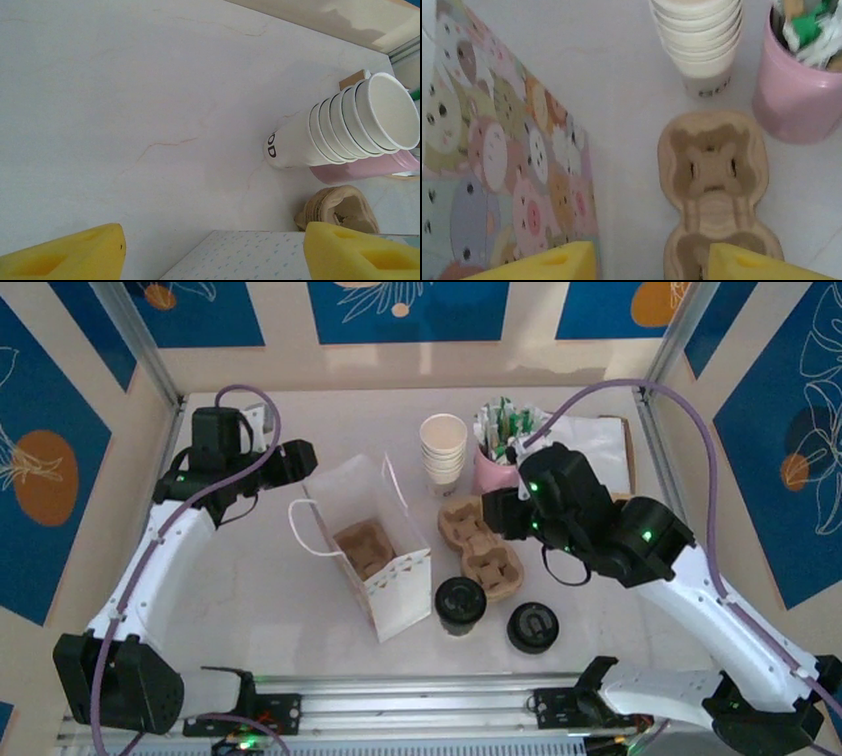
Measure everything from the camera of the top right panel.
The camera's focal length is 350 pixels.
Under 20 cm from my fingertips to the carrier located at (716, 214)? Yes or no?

no

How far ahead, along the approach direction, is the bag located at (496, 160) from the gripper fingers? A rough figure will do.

around 13 cm

